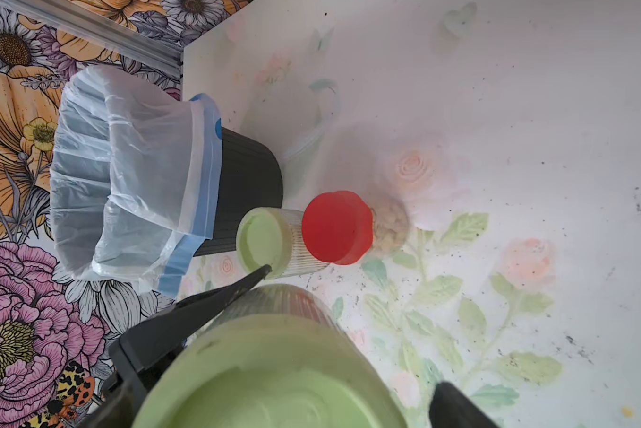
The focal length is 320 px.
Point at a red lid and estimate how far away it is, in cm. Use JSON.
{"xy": [337, 221], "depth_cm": 30.8}
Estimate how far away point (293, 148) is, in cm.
51.4
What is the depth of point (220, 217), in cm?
41.8
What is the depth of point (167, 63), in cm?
76.7
